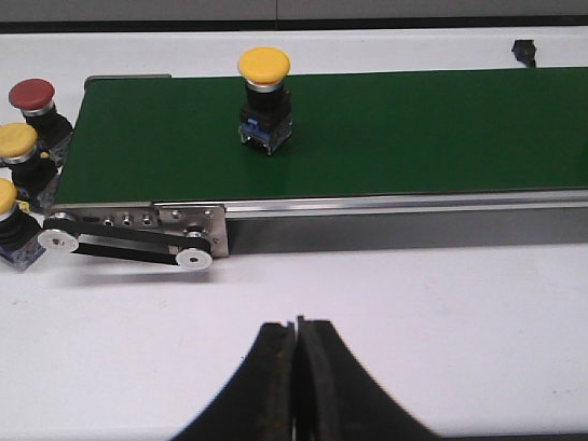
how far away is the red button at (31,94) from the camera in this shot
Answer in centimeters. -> 46.3 cm
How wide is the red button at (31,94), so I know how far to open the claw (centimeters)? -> 3.7 cm
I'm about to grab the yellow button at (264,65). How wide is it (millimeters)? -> 36 mm
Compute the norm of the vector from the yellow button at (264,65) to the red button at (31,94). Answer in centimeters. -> 22.4 cm
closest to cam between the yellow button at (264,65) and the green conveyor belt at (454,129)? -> the yellow button
